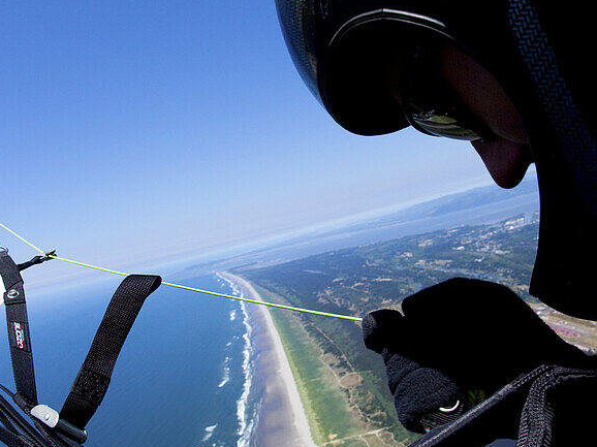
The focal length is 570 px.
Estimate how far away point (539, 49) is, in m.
0.37
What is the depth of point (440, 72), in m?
0.41
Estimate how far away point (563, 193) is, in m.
0.39
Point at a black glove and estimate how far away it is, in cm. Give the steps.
Position in the image: (459, 348)
Opposite edges: (385, 364), (550, 327)
Span in the image = √((550 − 385)² + (364 − 327)²) = 169 px
True span ≈ 12.2 cm
Distance = focal length × true span / span in the image = 570 × 12.2 / 169 = 41.1 cm
